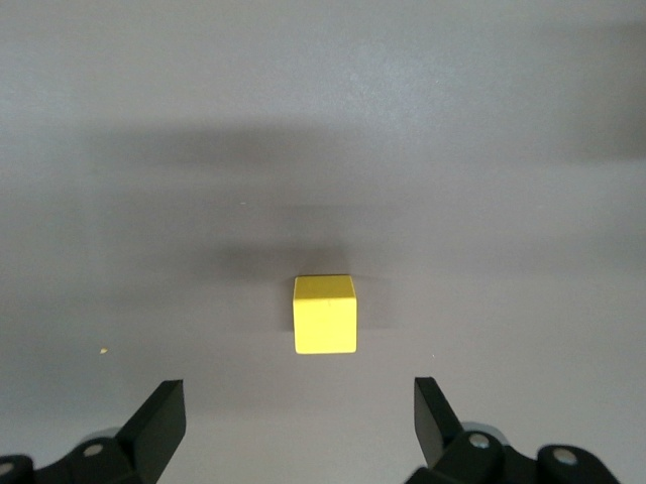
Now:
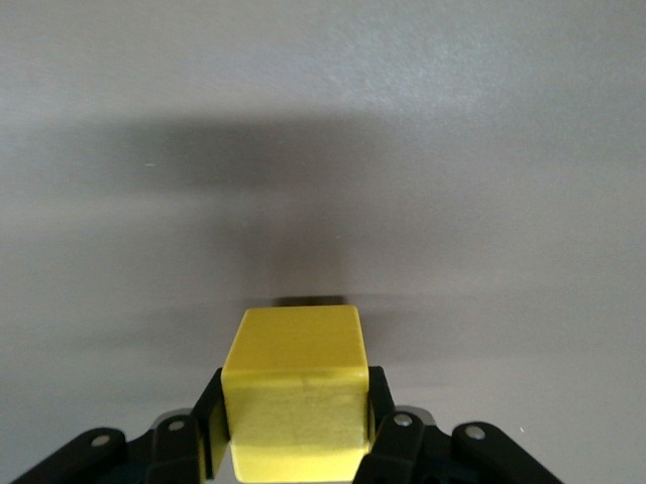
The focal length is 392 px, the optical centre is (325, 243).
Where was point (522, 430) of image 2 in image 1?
[435, 356]
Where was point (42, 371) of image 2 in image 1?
[169, 312]
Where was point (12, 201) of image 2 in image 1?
[170, 218]
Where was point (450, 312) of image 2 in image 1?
[396, 286]
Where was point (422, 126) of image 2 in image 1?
[383, 191]
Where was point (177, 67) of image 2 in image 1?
[264, 157]
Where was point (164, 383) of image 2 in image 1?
[237, 321]
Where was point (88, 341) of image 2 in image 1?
[197, 295]
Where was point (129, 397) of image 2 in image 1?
[216, 329]
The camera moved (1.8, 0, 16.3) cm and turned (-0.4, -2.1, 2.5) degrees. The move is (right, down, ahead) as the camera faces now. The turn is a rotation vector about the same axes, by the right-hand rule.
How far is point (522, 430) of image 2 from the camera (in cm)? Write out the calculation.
In image 1: (435, 356)
Lens distortion: small
Corrected for the turn = (435, 356) rotated by (0.4, 2.1, -2.5) degrees = (455, 349)
Disparity in y = 349 - 430 = -81 px
Pixels from centre = 349 - 243 = 106 px
Depth = (focal length * move down - pixels from centre * move ahead) / disparity = (392 * 0 - 106 * 16.3) / (-81) = (0 - 1727.8) / (-81) = -1727.8 / (-81) = 21.3 cm
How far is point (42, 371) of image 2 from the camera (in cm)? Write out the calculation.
In image 1: (169, 312)
Lens distortion: small
Corrected for the turn = (169, 312) rotated by (0.4, 2.1, -2.5) degrees = (189, 315)
Disparity in x = 189 - 42 = 147 px
Pixels from centre = 189 - 325 = -136 px
Depth = (focal length * move right - pixels from centre * move ahead) / disparity = (392 * 1.8 - (-136) * 16.3) / 147 = (705.6 - (-2216.8)) / 147 = 2922.4 / 147 = 19.9 cm
